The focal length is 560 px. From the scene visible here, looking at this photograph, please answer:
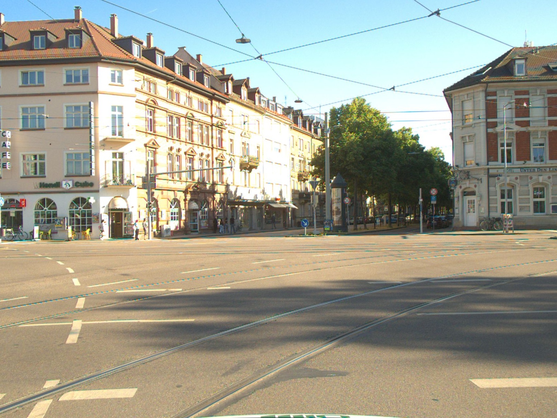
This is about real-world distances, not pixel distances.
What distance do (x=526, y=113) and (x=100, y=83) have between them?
34.8 metres

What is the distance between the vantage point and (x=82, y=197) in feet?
155

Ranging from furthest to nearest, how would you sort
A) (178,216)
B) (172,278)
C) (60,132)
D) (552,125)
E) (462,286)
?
(178,216) → (60,132) → (552,125) → (172,278) → (462,286)

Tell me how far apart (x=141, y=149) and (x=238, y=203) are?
67.3ft

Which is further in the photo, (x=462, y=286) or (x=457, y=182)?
(x=457, y=182)

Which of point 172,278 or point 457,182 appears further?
point 457,182

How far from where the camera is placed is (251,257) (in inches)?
741

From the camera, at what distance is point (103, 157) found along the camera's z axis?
1842 inches

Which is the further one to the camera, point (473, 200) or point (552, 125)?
point (473, 200)

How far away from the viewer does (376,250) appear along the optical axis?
2139 centimetres

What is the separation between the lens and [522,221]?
4449cm

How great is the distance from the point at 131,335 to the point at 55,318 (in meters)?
2.04

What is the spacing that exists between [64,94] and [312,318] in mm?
44444

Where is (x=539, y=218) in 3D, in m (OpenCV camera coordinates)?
(20.56, 0.69, 44.38)

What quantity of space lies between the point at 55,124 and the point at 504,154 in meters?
39.2

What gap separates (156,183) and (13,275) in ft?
108

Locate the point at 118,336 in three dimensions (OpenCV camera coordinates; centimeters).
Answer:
(-199, 152, 701)

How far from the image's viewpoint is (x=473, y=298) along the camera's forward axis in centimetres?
943

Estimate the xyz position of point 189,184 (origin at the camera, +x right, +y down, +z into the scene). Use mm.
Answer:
(-9119, -2362, 57239)

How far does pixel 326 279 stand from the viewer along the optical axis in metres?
12.3

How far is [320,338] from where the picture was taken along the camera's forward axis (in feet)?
22.2

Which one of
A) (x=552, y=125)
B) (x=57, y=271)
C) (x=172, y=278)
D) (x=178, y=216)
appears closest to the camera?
(x=172, y=278)

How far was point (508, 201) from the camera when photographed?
131 feet
